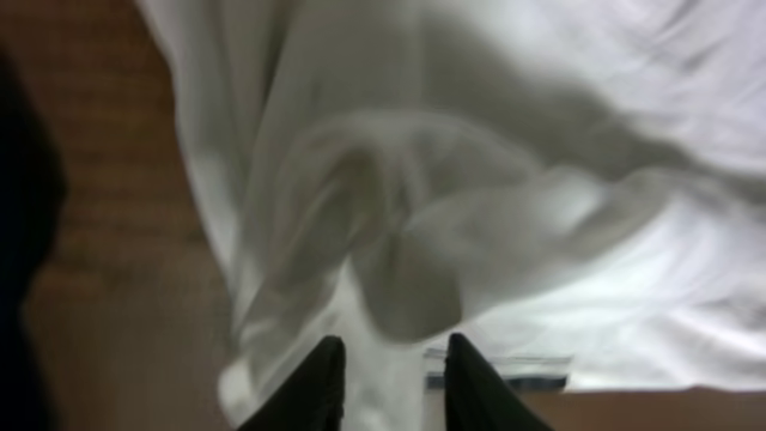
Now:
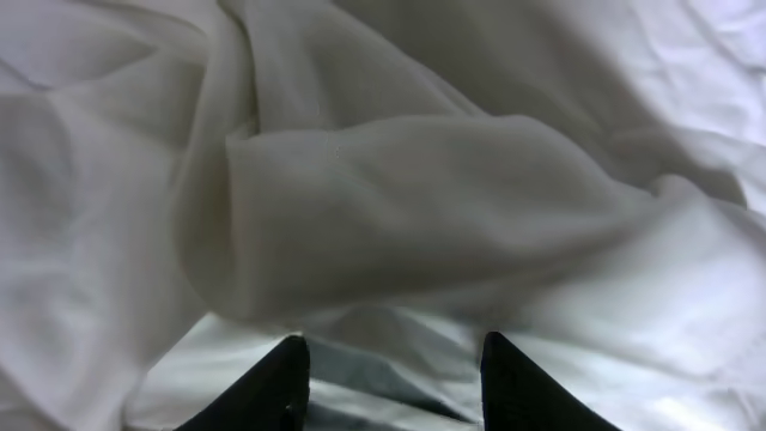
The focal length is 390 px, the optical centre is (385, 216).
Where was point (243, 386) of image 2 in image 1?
on the gripper
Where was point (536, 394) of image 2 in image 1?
on the gripper
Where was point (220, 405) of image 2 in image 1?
on the gripper
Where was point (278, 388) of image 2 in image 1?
on the gripper
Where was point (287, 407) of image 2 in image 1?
on the gripper
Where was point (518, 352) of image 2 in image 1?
on the gripper
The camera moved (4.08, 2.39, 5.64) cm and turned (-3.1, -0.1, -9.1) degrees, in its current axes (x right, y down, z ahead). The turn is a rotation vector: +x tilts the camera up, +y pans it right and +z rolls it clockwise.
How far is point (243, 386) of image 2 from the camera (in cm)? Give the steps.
Same point in image 1: it moves with the camera, so can't triangulate
Depth: about 6.8 cm
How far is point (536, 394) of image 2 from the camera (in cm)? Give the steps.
Same point in image 1: it moves with the camera, so can't triangulate
Depth: about 6.4 cm
